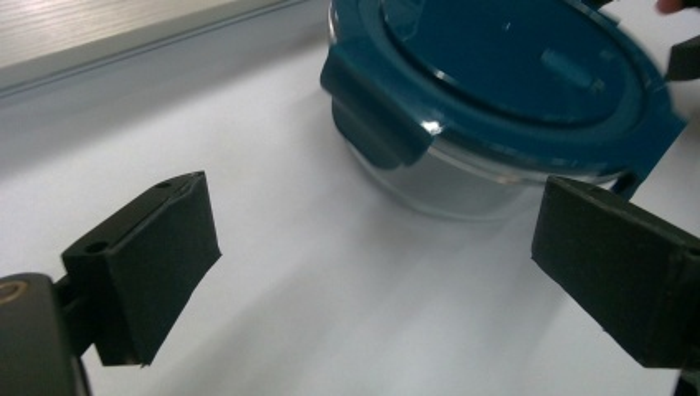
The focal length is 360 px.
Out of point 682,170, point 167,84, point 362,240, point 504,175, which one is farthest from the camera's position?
point 682,170

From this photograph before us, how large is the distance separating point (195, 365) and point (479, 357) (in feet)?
0.346

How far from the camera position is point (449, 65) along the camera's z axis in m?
0.135

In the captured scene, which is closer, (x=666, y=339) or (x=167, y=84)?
(x=666, y=339)

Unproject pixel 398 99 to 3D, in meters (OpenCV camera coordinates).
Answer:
(0.016, -0.034, 0.122)

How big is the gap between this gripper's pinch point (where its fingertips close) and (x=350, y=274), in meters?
0.050

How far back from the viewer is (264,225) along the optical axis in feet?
0.508

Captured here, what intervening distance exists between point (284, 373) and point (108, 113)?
14.7 cm

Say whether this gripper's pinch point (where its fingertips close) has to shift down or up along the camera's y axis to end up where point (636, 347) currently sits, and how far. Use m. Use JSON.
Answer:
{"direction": "down", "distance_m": 0.027}

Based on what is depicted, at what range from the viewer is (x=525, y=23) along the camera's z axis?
6.45 inches

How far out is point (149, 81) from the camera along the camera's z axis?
0.187m

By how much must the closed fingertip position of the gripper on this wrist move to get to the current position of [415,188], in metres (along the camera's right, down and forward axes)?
(0.021, -0.006, 0.059)

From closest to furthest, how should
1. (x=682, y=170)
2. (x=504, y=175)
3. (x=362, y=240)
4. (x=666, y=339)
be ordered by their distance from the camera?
(x=666, y=339) < (x=504, y=175) < (x=362, y=240) < (x=682, y=170)

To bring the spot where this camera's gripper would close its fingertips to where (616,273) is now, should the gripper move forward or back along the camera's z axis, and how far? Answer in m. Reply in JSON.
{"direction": "back", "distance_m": 0.039}

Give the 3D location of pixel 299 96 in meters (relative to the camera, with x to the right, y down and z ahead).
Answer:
(-0.029, -0.058, 0.204)

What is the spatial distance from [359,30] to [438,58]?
3.2cm

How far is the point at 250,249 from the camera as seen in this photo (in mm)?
147

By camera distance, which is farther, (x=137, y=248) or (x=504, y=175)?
(x=504, y=175)

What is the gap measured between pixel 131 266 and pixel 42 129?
0.145 m

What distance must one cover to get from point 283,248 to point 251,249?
13mm

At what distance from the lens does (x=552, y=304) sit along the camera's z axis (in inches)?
6.31

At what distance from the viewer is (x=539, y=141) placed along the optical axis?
4.93 inches

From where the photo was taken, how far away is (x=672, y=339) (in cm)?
6.4

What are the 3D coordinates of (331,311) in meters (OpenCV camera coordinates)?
(-0.008, 0.044, 0.140)

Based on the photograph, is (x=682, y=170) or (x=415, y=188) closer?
(x=415, y=188)

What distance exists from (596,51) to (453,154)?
0.102 m

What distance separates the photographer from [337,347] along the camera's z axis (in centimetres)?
13.3
